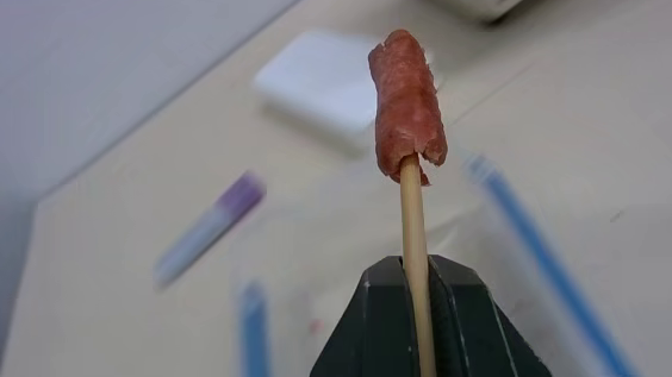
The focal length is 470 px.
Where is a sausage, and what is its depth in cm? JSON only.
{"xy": [409, 119], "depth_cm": 11.6}
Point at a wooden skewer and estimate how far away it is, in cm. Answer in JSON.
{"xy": [414, 234], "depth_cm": 9.3}
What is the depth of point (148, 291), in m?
0.40
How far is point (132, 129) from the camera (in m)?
0.62
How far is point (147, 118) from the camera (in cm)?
62.4
